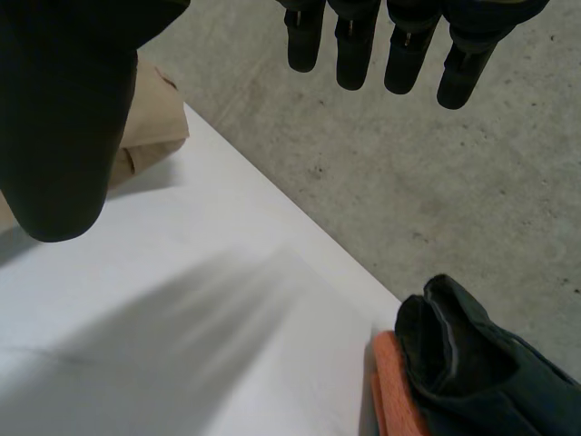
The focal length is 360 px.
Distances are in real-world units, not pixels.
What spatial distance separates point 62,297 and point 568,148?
65.1 cm

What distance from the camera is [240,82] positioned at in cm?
66.0

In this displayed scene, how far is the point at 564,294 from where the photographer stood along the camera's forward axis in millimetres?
565

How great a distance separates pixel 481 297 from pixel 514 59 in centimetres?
37.9

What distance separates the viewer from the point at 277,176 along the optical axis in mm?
671

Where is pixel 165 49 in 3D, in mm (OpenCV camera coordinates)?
(-237, -323, 694)

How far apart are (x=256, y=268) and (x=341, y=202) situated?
300 mm

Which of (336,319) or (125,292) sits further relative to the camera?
(336,319)

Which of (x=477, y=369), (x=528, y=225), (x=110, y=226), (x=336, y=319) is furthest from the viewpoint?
(x=528, y=225)

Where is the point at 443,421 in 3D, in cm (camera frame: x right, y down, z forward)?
(9.5, 12.5, 21.6)

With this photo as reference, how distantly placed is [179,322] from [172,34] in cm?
61.7

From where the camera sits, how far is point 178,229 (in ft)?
1.140

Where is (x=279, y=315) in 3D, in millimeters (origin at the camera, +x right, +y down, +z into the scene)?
(-8, 97, 344)

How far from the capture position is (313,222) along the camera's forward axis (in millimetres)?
650

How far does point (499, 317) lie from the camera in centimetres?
60.1

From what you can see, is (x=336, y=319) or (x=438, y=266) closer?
(x=336, y=319)

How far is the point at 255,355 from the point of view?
0.281 m

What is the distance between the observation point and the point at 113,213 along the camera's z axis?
0.304 metres

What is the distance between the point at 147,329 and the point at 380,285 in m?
0.477

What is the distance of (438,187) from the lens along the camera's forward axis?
58.9 cm

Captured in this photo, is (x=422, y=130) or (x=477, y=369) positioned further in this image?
(x=422, y=130)

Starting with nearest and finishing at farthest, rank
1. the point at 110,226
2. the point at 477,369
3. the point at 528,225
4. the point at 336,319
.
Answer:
the point at 477,369 → the point at 110,226 → the point at 336,319 → the point at 528,225
